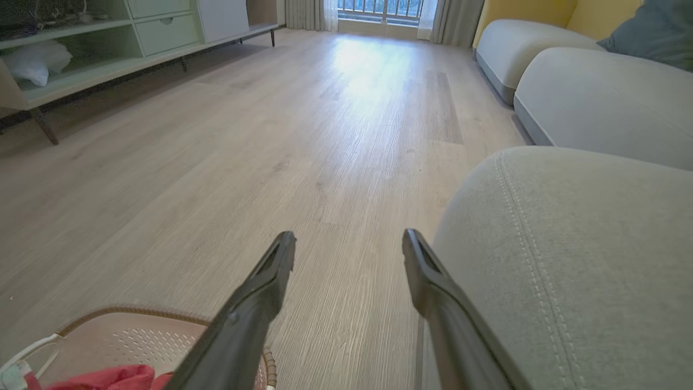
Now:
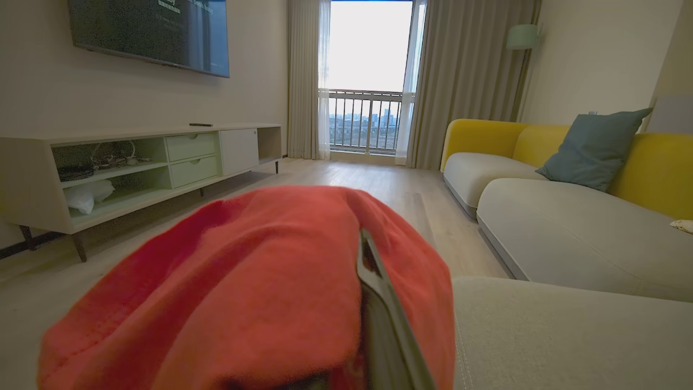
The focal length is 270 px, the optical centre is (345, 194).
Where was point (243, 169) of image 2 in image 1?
[230, 36]
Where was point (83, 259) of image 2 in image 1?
[54, 142]
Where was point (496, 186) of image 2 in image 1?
[549, 56]
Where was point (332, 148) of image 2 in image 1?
[341, 15]
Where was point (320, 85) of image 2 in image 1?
out of view
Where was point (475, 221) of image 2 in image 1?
[510, 106]
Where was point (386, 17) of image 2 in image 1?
out of view
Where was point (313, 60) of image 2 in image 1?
out of view
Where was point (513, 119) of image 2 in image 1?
out of view
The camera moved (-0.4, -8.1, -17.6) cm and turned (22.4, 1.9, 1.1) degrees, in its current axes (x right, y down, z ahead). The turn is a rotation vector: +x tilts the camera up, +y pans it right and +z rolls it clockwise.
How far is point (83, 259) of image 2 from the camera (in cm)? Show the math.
In image 1: (54, 142)
Lens distortion: too large to triangulate
Depth by eye ≈ 106.8 cm
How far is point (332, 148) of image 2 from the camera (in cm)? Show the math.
In image 1: (341, 15)
Lens distortion: small
Without the rotation = (341, 15) rotated by (-22.4, -1.9, -1.1) degrees = (331, 141)
Parallax in y = 141 - 148 = -7 px, too small to triangulate
Depth by eye ≈ 382.4 cm
